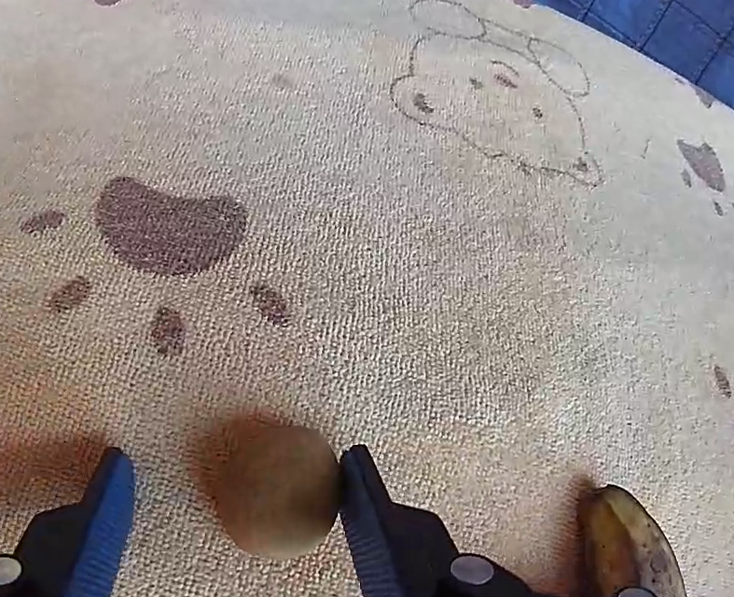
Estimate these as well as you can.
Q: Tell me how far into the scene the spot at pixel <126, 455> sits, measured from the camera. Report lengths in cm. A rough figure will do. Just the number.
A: 11
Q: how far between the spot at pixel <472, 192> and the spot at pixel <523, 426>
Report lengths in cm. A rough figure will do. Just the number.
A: 8
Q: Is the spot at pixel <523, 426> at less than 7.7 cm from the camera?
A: No.
